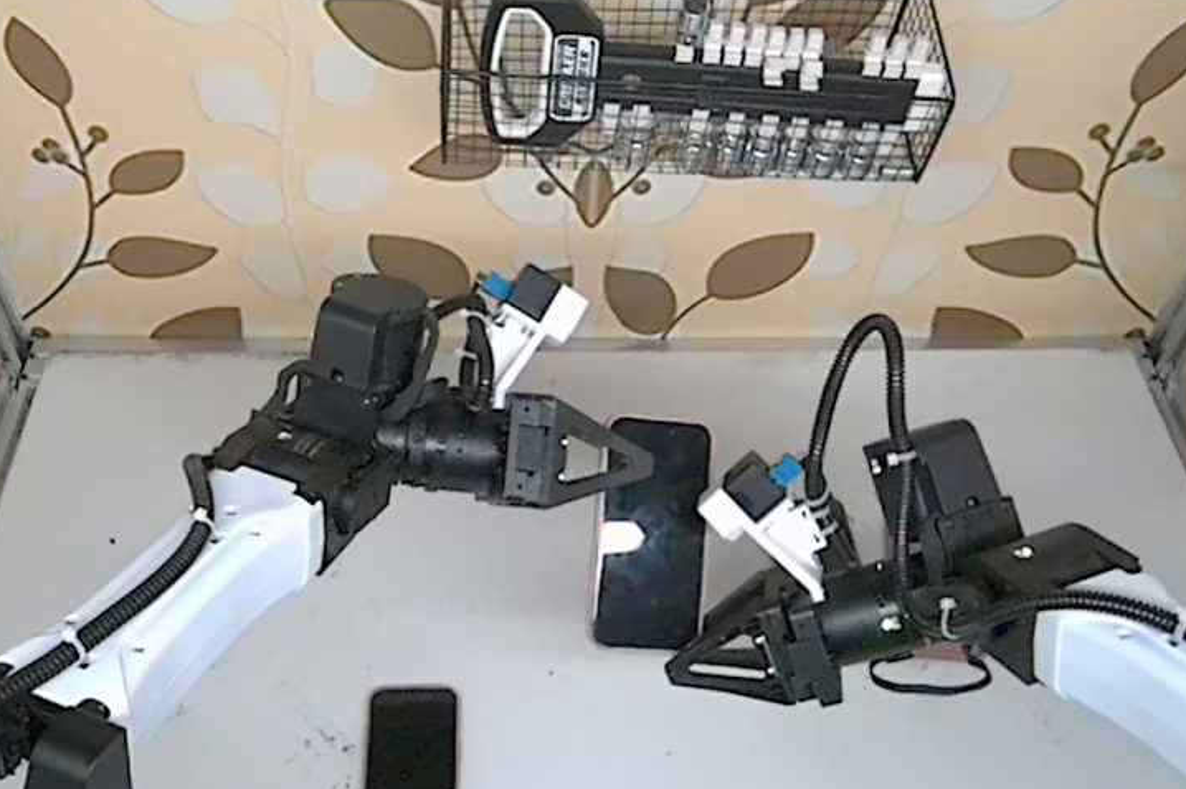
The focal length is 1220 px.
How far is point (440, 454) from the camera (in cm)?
71.4
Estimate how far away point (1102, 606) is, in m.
0.574
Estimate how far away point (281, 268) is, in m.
1.191
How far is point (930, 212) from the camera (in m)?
1.137
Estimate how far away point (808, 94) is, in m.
0.837
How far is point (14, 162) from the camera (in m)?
1.102
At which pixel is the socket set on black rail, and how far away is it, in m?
(787, 99), 0.852 m
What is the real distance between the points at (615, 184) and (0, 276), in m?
0.612
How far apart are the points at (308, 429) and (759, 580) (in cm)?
30.1
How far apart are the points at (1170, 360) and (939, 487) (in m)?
0.714
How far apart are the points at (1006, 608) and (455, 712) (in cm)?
47.3
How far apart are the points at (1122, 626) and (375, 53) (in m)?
0.729
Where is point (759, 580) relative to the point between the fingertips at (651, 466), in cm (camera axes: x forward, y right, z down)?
1.1, 6.9, 7.2
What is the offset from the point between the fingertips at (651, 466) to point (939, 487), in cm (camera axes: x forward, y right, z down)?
-7.6, 15.3, 1.2
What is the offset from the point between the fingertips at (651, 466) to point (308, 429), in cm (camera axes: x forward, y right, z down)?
-8.8, -20.0, -2.0
